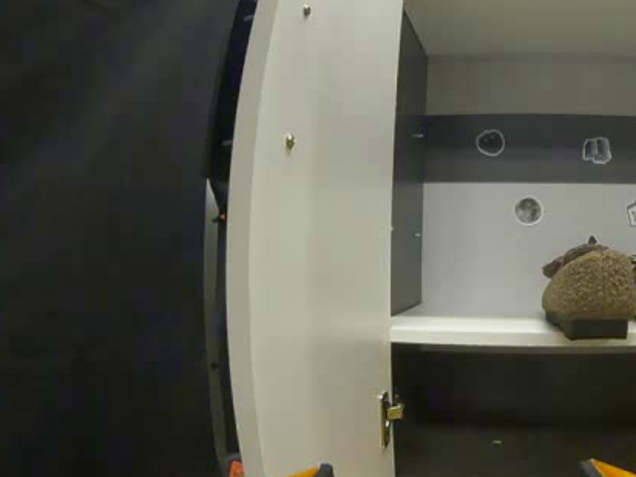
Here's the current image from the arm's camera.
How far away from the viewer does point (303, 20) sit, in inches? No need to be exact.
11
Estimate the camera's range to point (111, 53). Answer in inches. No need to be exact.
35
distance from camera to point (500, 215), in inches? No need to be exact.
27
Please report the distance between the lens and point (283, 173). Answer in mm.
272
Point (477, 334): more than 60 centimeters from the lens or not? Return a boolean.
false
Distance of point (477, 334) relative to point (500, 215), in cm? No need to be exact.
33
